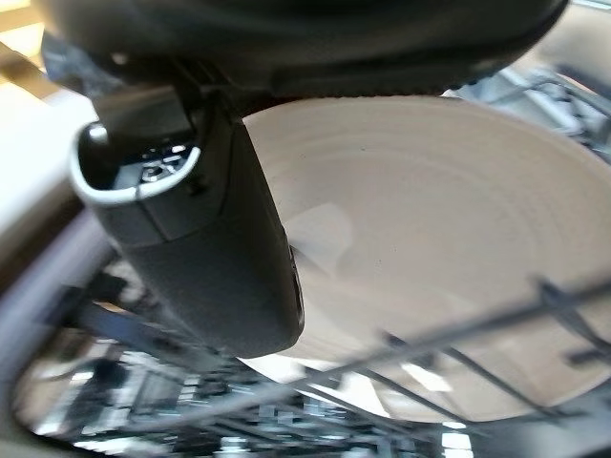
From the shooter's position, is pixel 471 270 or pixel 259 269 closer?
pixel 259 269

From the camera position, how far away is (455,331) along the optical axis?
0.413ft

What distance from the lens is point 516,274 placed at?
103mm

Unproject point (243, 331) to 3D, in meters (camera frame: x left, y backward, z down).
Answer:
(0.016, -0.076, 0.025)

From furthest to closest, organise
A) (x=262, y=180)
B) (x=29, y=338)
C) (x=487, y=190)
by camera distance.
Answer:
(x=29, y=338)
(x=487, y=190)
(x=262, y=180)

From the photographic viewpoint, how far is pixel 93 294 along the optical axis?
204 millimetres

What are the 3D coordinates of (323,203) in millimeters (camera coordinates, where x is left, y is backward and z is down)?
(-7, -107, -13)

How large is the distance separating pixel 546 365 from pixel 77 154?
0.572ft

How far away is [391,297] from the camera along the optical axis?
0.428 feet

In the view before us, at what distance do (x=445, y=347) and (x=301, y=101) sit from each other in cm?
12.6

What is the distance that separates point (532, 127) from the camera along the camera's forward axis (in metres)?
0.07

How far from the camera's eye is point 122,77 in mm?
44

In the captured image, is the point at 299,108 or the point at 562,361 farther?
the point at 562,361

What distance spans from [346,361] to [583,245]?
11.3 centimetres

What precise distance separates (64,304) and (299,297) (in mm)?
185

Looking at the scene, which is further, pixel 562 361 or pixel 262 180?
pixel 562 361

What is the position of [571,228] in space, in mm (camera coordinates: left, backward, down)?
(-80, -86, -3)

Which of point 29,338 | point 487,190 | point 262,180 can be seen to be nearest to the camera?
point 262,180

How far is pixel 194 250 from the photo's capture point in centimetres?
5.6

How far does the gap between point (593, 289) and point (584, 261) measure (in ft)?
0.04

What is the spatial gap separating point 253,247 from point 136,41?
3.9 centimetres

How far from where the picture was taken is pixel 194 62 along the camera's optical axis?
4.8cm

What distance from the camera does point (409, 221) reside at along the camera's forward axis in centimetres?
10.4
